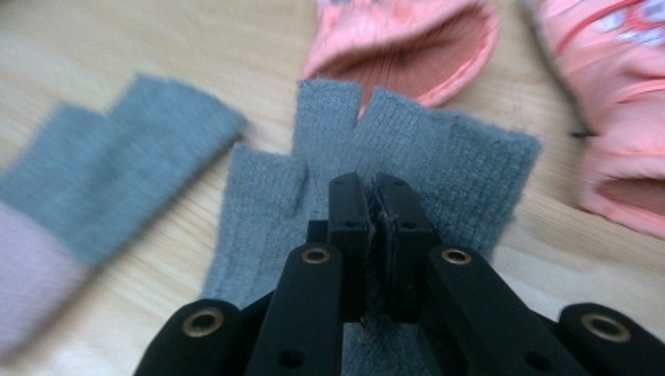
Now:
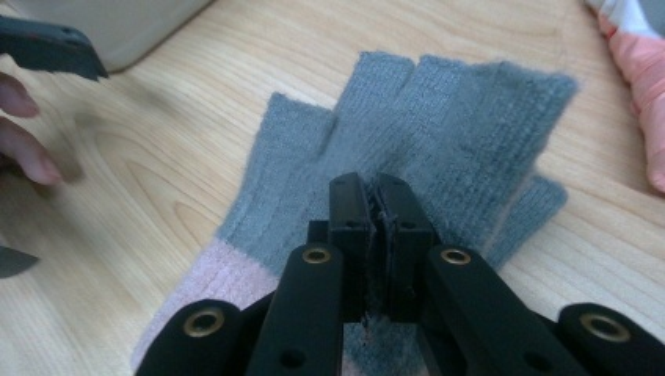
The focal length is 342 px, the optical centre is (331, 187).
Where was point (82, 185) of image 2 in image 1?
out of view
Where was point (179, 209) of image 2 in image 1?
out of view
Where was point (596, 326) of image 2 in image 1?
on the gripper
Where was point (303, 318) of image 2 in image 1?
on the gripper
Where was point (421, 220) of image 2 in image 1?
on the gripper
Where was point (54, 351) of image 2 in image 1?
out of view
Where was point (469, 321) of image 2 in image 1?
on the gripper
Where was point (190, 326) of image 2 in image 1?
on the gripper
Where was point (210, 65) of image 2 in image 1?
out of view
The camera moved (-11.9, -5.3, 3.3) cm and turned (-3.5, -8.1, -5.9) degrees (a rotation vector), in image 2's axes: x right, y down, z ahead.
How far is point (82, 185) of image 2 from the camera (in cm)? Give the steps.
Same point in image 1: out of view, so can't triangulate
Estimated depth: about 20.7 cm
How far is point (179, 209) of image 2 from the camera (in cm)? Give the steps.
Same point in image 1: out of view, so can't triangulate
Estimated depth: about 19.0 cm
